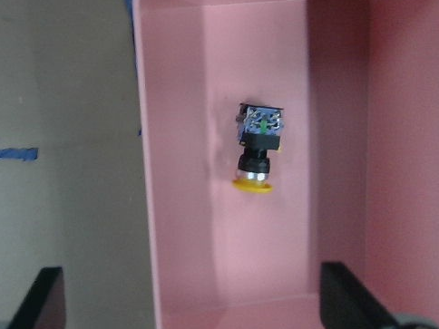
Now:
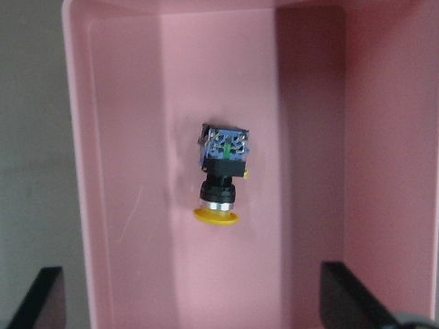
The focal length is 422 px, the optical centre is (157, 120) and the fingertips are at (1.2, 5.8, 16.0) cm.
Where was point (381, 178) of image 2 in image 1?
[401, 156]
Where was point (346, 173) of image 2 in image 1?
[369, 151]
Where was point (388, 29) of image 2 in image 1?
[409, 18]
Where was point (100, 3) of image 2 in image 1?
out of view
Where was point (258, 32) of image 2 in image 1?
[291, 20]
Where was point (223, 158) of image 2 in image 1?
[260, 133]
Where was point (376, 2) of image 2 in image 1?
out of view
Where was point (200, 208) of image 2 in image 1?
[238, 178]
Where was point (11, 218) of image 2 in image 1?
[69, 188]
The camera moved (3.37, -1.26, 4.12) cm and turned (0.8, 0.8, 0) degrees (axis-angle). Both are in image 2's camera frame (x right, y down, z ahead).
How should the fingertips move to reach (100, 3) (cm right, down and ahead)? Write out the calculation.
Same point in image 1: out of view, so can't triangulate
Estimated depth: about 27.5 cm
Right of the camera = (x - centre x) * depth / focal length = (100 - 157) * 27.5 / 422 = -3.7 cm
Down from the camera = (y - centre y) * depth / focal length = (3 - 120) * 27.5 / 422 = -7.6 cm
Offset = (right, down, depth) - fingertips = (-3.7, -7.6, 27.5) - (1.2, 5.8, 16.0) = (-4.9, -13.4, 11.5) cm
Between the fingers? no
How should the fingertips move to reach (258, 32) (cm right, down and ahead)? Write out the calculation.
Same point in image 1: (291, 20)
Lens distortion: small
With the camera's turn undone = (291, 20) rotated by (-0.8, -0.8, 0) degrees = (284, 27)
Parallax in x = 284 - 258 = 26 px
Pixels from centre = 284 - 157 = 127 px
Depth = (focal length * move right - pixels from centre * move ahead) / parallax = (422 * 3.37 - 127 * 4.12) / 26 = (1422.14 - 523.24) / 26 = 898.9 / 26 = 34.6 cm
Right of the camera = (x - centre x) * depth / focal length = (258 - 157) * 34.6 / 422 = 8.3 cm
Down from the camera = (y - centre y) * depth / focal length = (32 - 120) * 34.6 / 422 = -7.2 cm
Offset = (right, down, depth) - fingertips = (8.3, -7.2, 34.6) - (1.2, 5.8, 16.0) = (7.1, -13.0, 18.6) cm
Between the fingers? no
